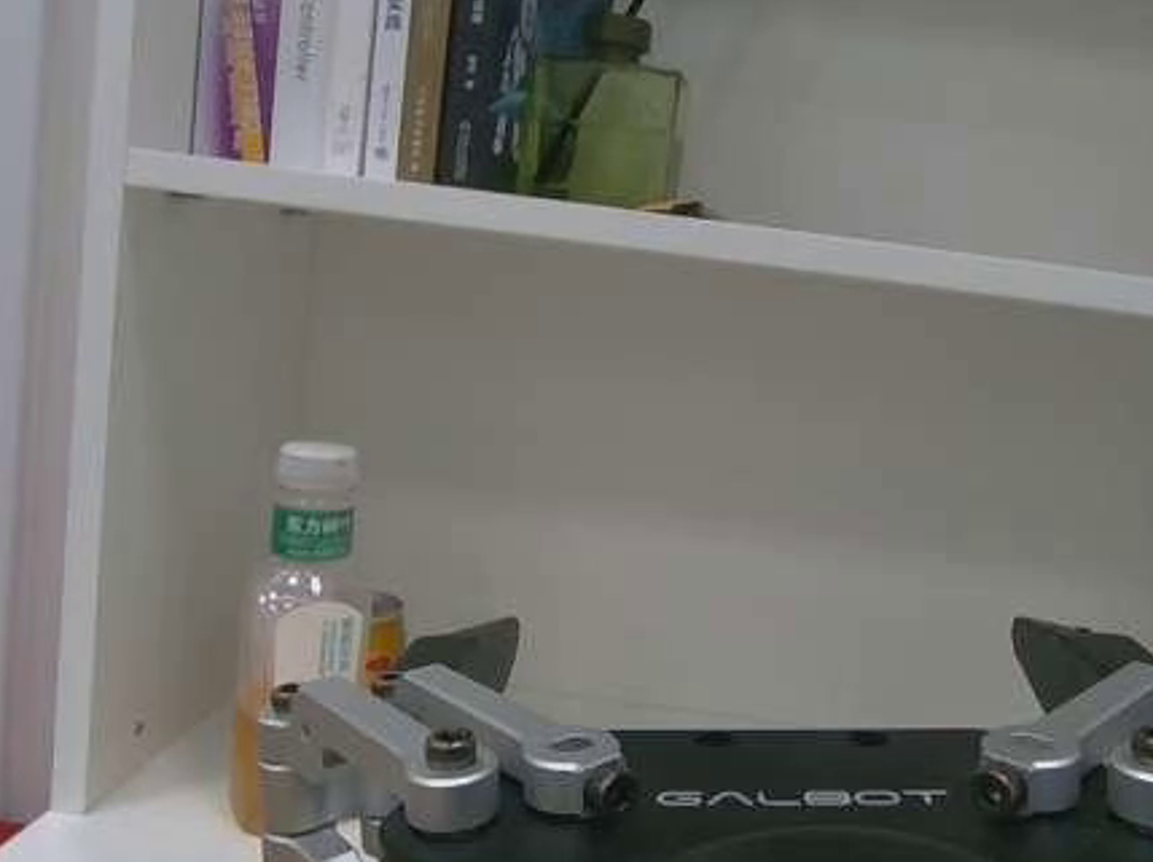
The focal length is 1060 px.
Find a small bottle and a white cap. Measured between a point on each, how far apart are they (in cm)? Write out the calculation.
Small bottle: pixel (299, 610), depth ≈ 54.1 cm
White cap: pixel (307, 468), depth ≈ 54.5 cm
Offset in the image plane ≈ 7.3 cm
Depth offset = 54.5 - 54.1 = 0.4 cm
Distance = √(offset in the image plane² + depth offset²) = √(7.3² + 0.4²) = 7.3 cm
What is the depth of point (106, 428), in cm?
52.7
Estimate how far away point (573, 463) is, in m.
0.769
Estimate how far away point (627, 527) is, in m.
0.773
